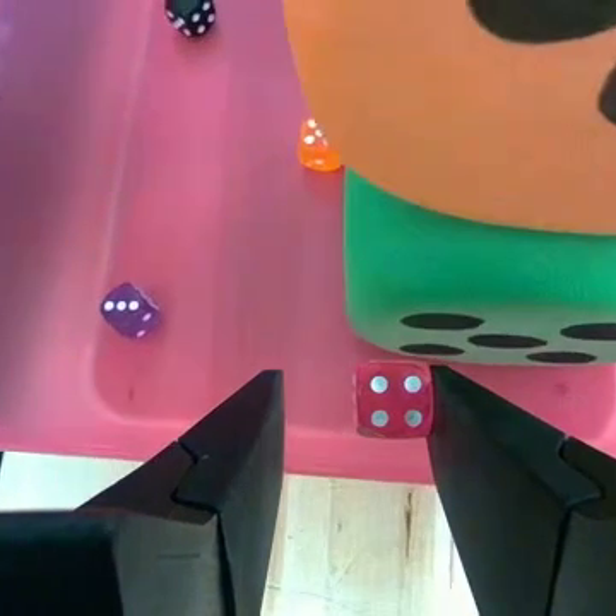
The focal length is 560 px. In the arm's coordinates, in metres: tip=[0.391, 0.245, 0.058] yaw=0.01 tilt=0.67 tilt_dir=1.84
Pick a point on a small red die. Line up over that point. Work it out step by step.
Small red die: pixel (392, 384)
Going straight down, the gripper lands at: (365, 400)
Error right in the picture ≈ 0.006 m
Error up in the picture ≈ 0.003 m
Picture right, in the arm's axes = (cos(yaw), sin(yaw)) = (cos(0.01), sin(0.01)) = (1.000, 0.010)
Picture up, in the arm's axes = (-sin(yaw), cos(yaw)) = (-0.010, 1.000)
Move = error right × picture right + error up × picture up = 0.006 × (1.000, 0.010) + 0.003 × (-0.010, 1.000) = (0.006, 0.003) m
New position = tip + move = (0.391, 0.245) + (0.006, 0.003) = (0.397, 0.248) m
Distance to move = √(0.006² + 0.003²) = 0.007 m
Already lined up (within 0.02 m)? 0.007 < 0.02, so yes
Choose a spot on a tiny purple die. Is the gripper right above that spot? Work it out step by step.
Tiny purple die: pixel (130, 310)
Going straight down, the gripper lands at: (365, 400)
Error right in the picture ≈ -0.079 m
Error up in the picture ≈ 0.036 m
Picture right, in the arm's axes = (cos(yaw), sin(yaw)) = (cos(0.01), sin(0.01)) = (1.000, 0.010)
Picture up, in the arm's axes = (-sin(yaw), cos(yaw)) = (-0.010, 1.000)
Move = error right × picture right + error up × picture up = -0.079 × (1.000, 0.010) + 0.036 × (-0.010, 1.000) = (-0.079, 0.035) m
New position = tip + move = (0.391, 0.245) + (-0.079, 0.035) = (0.312, 0.280) m
Distance to move = √((-0.079)² + 0.035²) = 0.086 m
Lined up (within 0.02 m)? 0.086 ≥ 0.02, so no
